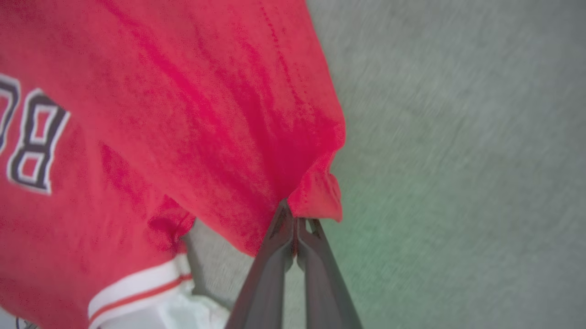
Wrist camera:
1. What's the z-distance of the garment located at (x=182, y=114) from the camera?
1. 223 mm 2. 123 mm
2. 123 mm
2. Need depth of point (x=149, y=158) from the camera.
1. 878 mm 2. 239 mm 3. 458 mm 4. 125 mm
4. 125 mm
3. Tell me how far into the scene point (x=394, y=209) sits, measured from the camera.
1. 69 mm 2. 124 mm 3. 224 mm 4. 404 mm
2. 124 mm
4. How far does the camera sit from point (x=137, y=64)?
1. 201 mm 2. 121 mm
2. 121 mm
5. Quick one: depth of point (x=310, y=105)?
1. 118 mm 2. 199 mm
1. 118 mm
6. How far from the camera would you say point (x=375, y=219) is?
1. 79 mm 2. 126 mm
2. 126 mm
7. How far away does point (x=249, y=44) sit from the point where this was shot?
1. 14 mm 2. 29 mm 3. 116 mm 4. 58 mm
3. 116 mm
8. Range to point (x=352, y=272)?
1. 133 mm 2. 64 mm
1. 133 mm
